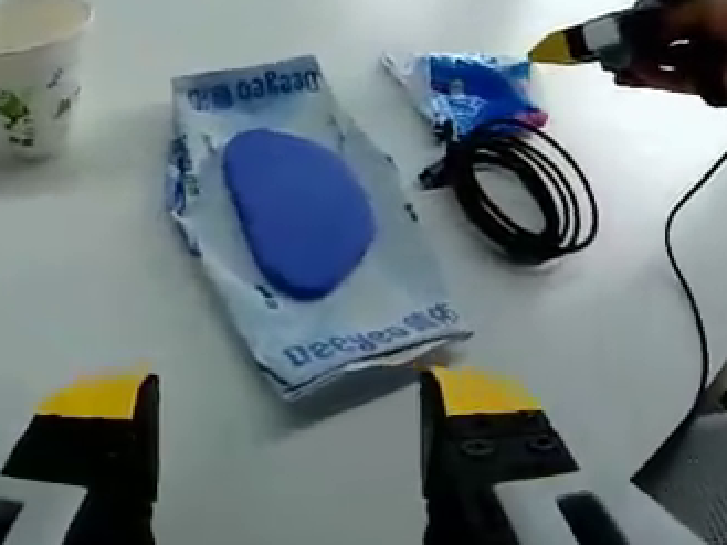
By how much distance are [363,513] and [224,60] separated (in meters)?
0.31

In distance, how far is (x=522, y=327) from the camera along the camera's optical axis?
0.26 m

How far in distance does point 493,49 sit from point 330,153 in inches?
11.77

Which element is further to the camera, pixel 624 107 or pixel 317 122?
pixel 624 107

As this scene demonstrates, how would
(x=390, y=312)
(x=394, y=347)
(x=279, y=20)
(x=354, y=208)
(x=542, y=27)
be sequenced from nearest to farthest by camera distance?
(x=394, y=347), (x=390, y=312), (x=354, y=208), (x=279, y=20), (x=542, y=27)

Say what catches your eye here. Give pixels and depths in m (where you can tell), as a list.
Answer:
- thin black wire [692, 287]
- coiled black cable [520, 190]
- paper cup [29, 73]: 0.165 m

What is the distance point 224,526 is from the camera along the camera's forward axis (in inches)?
6.29

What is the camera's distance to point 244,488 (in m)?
0.17

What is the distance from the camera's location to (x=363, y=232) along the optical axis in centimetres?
25.1

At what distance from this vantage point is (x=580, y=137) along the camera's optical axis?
0.40 metres

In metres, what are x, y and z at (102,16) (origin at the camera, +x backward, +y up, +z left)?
(-0.305, 0.211, 0.219)

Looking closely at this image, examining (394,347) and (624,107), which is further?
(624,107)

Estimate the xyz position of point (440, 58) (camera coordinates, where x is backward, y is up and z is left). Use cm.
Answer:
(-34.3, 16.7, -6.6)

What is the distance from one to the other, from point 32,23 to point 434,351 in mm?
283

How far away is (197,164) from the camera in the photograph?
242 mm

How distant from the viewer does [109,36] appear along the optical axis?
293mm

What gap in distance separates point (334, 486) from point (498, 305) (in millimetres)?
136

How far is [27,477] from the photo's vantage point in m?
0.06
